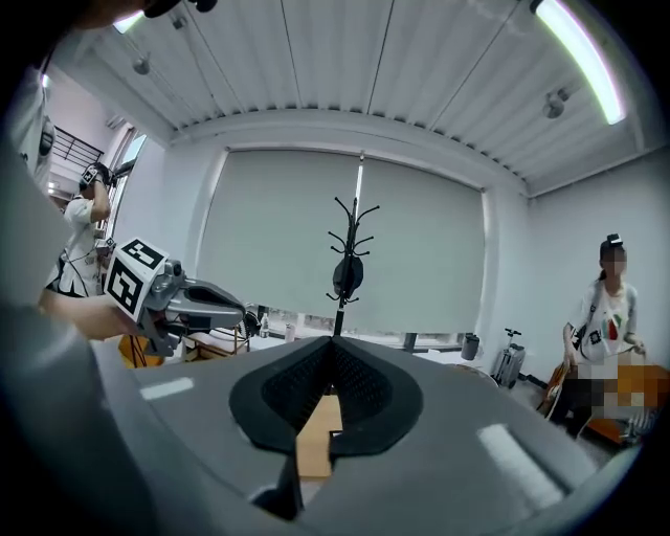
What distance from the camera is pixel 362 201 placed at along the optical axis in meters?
1.580

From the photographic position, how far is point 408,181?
159.6cm

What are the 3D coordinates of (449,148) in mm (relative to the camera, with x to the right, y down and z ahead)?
(1310, -1306, 1319)

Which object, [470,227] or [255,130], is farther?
[470,227]

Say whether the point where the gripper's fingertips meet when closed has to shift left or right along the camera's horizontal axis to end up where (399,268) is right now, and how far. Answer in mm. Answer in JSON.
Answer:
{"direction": "right", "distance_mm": 678}

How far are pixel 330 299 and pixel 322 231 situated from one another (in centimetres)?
68.4

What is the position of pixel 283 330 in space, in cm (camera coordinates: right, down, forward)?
(-58.8, 77.8, 170.8)

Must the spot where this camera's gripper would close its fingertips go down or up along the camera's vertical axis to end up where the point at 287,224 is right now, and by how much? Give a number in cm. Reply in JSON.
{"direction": "up", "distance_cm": 45.1}

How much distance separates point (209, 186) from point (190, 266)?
0.979m

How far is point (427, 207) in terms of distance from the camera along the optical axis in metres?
1.585

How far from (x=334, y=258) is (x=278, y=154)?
1.397m

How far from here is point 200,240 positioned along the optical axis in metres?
1.550

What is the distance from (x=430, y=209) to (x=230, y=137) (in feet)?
8.371

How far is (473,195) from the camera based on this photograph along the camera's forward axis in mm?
1603

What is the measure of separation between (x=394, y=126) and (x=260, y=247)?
1.936m

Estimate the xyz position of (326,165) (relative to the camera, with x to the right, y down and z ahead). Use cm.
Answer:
(-8.8, -107.9, 159.5)

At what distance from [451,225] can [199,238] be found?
2974 millimetres

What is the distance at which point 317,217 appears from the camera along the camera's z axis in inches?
61.90

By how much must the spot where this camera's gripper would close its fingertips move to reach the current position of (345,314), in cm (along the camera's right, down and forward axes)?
(12.6, 46.0, 142.7)

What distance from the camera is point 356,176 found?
159.1 cm

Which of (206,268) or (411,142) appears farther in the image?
(206,268)

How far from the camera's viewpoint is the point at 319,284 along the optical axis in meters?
1.548

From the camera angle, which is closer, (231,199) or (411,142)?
(411,142)

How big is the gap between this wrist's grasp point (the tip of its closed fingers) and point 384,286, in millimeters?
1541

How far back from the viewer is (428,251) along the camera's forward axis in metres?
1.565
